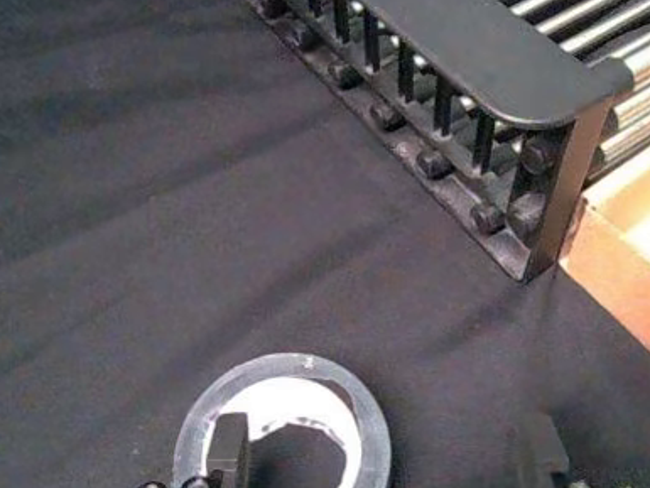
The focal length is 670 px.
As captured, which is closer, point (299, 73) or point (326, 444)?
point (326, 444)

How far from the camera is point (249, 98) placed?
0.997ft

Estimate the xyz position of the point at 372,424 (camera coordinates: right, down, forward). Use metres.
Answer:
(0.013, 0.051, 0.187)

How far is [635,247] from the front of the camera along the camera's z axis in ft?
0.64

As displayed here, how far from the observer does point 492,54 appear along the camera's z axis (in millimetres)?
174

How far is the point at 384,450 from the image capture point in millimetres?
184

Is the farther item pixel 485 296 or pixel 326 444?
pixel 485 296

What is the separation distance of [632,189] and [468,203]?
0.196 feet

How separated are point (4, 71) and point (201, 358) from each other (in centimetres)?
19.8

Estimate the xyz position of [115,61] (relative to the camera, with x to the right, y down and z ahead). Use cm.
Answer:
(-10.2, -8.9, 32.9)

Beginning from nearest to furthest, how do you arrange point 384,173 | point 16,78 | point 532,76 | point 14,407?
point 532,76
point 14,407
point 384,173
point 16,78

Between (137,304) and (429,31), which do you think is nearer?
(429,31)

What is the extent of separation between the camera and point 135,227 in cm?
26.7

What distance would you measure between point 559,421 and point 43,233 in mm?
206

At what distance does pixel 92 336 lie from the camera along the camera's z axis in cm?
24.1

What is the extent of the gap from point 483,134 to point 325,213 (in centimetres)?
7.2

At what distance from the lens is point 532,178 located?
201 millimetres

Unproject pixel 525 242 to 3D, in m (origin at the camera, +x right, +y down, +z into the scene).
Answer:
(0.067, -0.001, 0.219)

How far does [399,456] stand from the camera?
20.4 centimetres

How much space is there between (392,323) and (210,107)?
5.41 inches

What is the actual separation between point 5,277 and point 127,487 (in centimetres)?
10.1

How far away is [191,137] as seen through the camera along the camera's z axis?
29.3 cm

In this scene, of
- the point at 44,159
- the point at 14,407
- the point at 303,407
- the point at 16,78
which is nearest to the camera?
the point at 303,407
